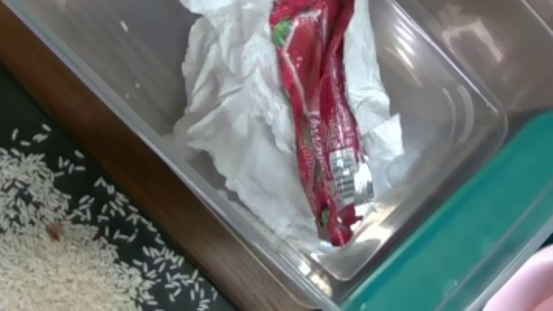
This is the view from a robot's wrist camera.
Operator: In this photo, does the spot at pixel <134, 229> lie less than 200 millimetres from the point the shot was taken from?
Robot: No
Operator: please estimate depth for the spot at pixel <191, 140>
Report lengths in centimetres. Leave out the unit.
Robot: 26.9
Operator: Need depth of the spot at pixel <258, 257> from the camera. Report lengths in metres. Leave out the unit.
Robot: 0.328
